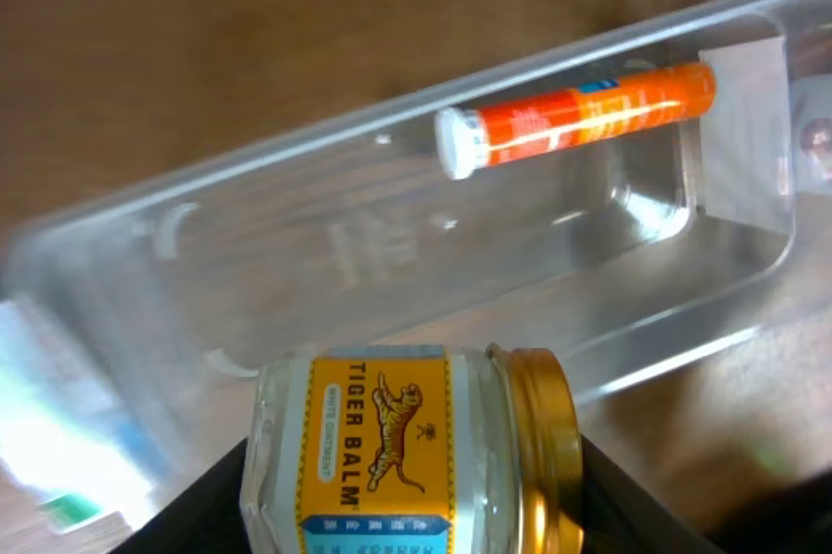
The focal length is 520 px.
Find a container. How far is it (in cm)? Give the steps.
Pixel: (414, 455)
Endpoints: (246, 455), (582, 455)
Size in the image = 582 - 246 = 336 px
Physical size ~ 4.8 cm
Distance from the camera = focal length * physical size / size in the image = 520 * 4.8 / 336 = 7.4 cm
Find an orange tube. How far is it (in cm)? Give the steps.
Pixel: (497, 134)
Endpoints: (439, 146), (714, 95)
Size in the image = sqrt((714 - 439)**2 + (146 - 95)**2) = 280 px
Physical size ~ 14.3 cm
Distance from the camera = focal length * physical size / size in the image = 520 * 14.3 / 280 = 26.6 cm
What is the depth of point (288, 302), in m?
0.283
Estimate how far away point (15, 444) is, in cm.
24.8
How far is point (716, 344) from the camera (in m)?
0.245
